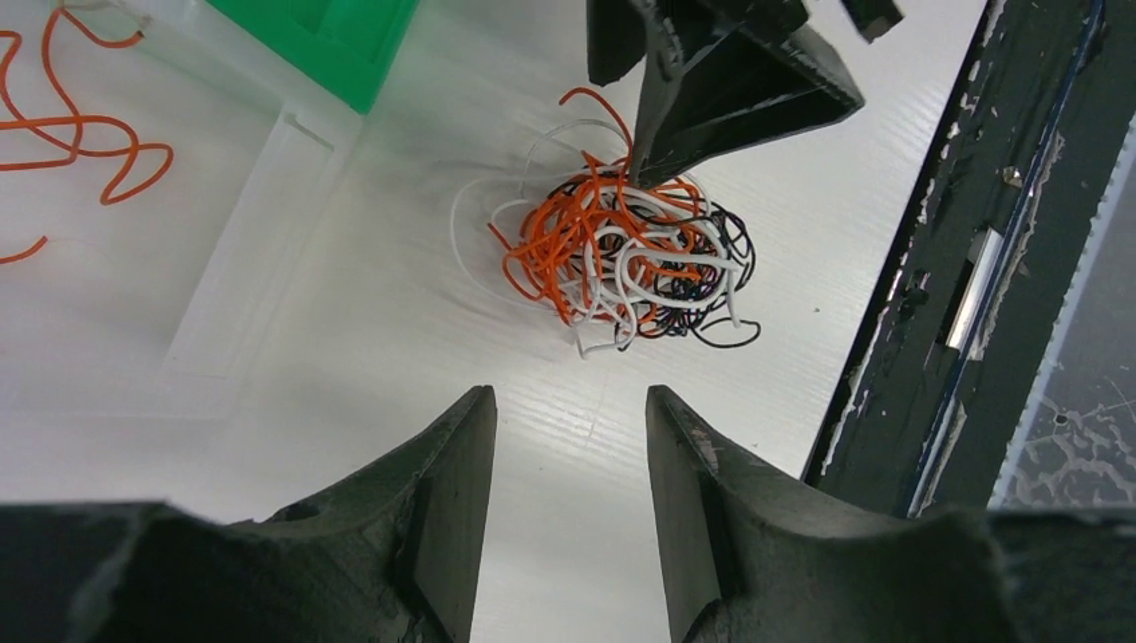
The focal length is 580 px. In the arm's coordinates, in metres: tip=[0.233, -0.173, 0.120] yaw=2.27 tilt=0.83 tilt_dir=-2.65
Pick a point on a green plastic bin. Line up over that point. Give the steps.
Green plastic bin: pixel (336, 36)
Spot straight below the gripper: (519, 346)
Gap right in the image: about -0.064 m
Gap up in the image: about 0.112 m
Image right, in the arm's axes = (cos(yaw), sin(yaw)) = (cos(2.27), sin(2.27)) = (-0.644, 0.765)
Image up, in the arm's axes = (-sin(yaw), cos(yaw)) = (-0.765, -0.644)
Move = gap right * image right + gap up * image up = -0.064 * (-0.644, 0.765) + 0.112 * (-0.765, -0.644) = (-0.044, -0.121) m
New position = tip + move = (0.233, -0.173) + (-0.044, -0.121) = (0.189, -0.294) m
Length of the move = sqrt((-0.044)^2 + (-0.121)^2) = 0.129 m
Already lined up (within 0.02 m)? 0.129 >= 0.02, so no
